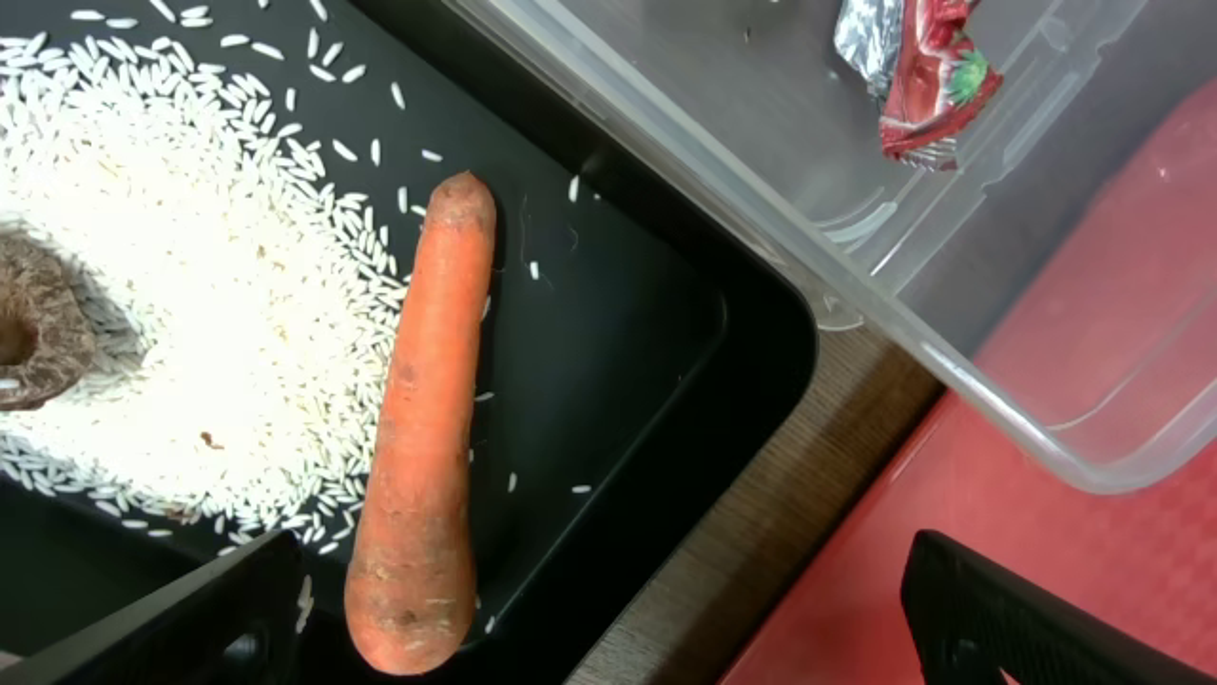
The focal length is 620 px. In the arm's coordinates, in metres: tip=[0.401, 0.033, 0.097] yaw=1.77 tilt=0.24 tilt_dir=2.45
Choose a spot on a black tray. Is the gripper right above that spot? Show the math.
Black tray: at (649, 358)
Where the gripper would land: (544, 353)
Gap right in the picture ≈ 0.034 m
Gap up in the picture ≈ -0.004 m
Picture right, in the arm's axes = (cos(yaw), sin(yaw)) = (cos(1.77), sin(1.77)) = (-0.198, 0.980)
Picture up, in the arm's axes = (-sin(yaw), cos(yaw)) = (-0.980, -0.198)
Move = gap right × picture right + gap up × picture up = 0.034 × (-0.198, 0.980) + (-0.004) × (-0.980, -0.198) = (-0.003, 0.034) m
New position = tip + move = (0.401, 0.033) + (-0.003, 0.034) = (0.398, 0.067) m
Distance to move = √((-0.003)² + 0.034²) = 0.034 m
Lined up (within 0.02 m)? 0.034 ≥ 0.02, so no
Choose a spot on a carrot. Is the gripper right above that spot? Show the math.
Carrot: at (411, 588)
Where the gripper would land: (544, 353)
Gap right in the picture ≈ -0.041 m
Gap up in the picture ≈ -0.057 m
Picture right, in the arm's axes = (cos(yaw), sin(yaw)) = (cos(1.77), sin(1.77)) = (-0.198, 0.980)
Picture up, in the arm's axes = (-sin(yaw), cos(yaw)) = (-0.980, -0.198)
Move = gap right × picture right + gap up × picture up = -0.041 × (-0.198, 0.980) + (-0.057) × (-0.980, -0.198) = (0.064, -0.029) m
New position = tip + move = (0.401, 0.033) + (0.064, -0.029) = (0.465, 0.004) m
Distance to move = √(0.064² + (-0.029)²) = 0.070 m
Lined up (within 0.02 m)? 0.070 ≥ 0.02, so no
